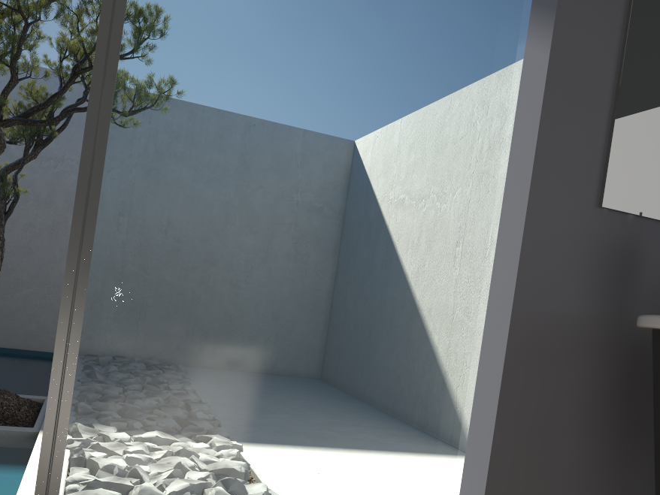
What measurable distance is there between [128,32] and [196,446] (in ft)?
2.65

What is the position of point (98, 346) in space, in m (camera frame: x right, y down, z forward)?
(-0.44, 0.19, 1.26)

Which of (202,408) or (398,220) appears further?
(398,220)

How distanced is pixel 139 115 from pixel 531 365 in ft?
3.17

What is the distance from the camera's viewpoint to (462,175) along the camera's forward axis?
1.53m

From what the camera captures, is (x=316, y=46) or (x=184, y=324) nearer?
(x=184, y=324)

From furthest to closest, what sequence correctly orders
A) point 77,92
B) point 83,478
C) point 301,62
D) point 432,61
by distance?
1. point 77,92
2. point 432,61
3. point 301,62
4. point 83,478

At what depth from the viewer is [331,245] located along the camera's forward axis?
1420 millimetres

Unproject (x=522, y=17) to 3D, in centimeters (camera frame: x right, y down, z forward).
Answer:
(45, -53, 159)

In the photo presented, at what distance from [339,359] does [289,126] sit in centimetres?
50

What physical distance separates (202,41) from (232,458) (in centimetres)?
83

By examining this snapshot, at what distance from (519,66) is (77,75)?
245 centimetres

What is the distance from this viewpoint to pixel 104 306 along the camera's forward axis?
4.17 feet

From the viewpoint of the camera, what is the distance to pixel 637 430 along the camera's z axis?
1534 mm

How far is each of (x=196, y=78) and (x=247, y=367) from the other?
1.91 feet

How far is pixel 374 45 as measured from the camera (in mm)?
1464

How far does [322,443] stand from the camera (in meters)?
1.40

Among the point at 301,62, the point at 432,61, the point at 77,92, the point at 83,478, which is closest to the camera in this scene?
the point at 83,478

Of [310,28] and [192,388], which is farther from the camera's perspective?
[310,28]

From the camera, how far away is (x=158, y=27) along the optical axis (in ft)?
4.33

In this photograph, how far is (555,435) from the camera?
4.79 ft

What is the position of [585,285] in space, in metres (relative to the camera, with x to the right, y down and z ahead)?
(0.58, 0.08, 1.49)

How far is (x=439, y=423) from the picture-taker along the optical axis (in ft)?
4.90
